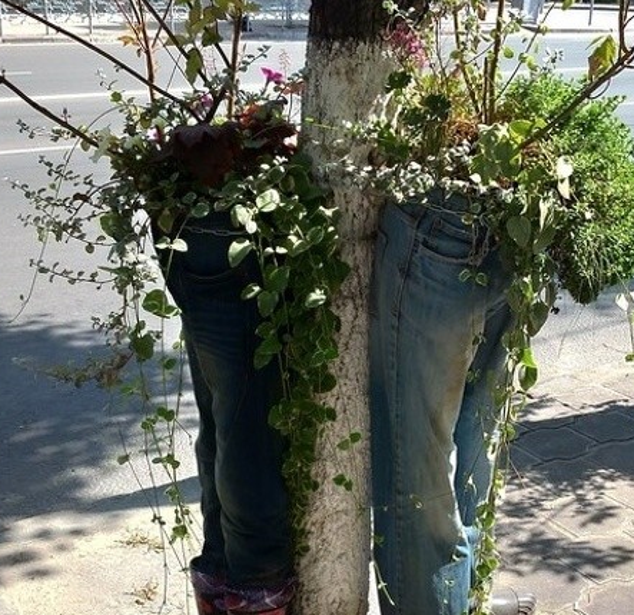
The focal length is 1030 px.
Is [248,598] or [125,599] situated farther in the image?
[125,599]

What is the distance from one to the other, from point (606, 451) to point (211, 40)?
2.64 metres

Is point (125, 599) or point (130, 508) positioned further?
point (130, 508)

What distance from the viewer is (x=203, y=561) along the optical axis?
273 cm

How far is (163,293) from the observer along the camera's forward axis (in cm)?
224

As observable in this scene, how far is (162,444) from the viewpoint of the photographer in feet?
14.4

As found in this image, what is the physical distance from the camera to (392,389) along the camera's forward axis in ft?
8.23

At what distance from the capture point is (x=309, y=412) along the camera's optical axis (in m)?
2.42

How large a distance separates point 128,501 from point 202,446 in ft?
4.52

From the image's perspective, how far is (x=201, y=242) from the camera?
7.51 feet

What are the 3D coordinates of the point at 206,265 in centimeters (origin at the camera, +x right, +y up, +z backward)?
(-24, 9, -230)

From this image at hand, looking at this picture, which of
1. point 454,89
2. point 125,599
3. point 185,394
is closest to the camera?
point 454,89

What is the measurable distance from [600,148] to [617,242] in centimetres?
23

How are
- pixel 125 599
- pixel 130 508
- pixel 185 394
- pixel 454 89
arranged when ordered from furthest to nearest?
pixel 185 394 > pixel 130 508 > pixel 125 599 > pixel 454 89

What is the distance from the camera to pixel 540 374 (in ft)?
16.9

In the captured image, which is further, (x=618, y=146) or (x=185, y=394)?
(x=185, y=394)

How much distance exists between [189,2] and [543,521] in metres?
2.27

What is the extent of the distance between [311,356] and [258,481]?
36 centimetres

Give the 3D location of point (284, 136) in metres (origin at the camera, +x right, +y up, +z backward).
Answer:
(-0.08, 0.40, -2.39)

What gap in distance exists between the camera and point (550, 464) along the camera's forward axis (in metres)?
4.04

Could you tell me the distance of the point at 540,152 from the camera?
2.24m

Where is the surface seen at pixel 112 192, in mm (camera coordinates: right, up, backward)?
(-454, 256, -2315)

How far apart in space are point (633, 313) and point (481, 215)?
1.74ft
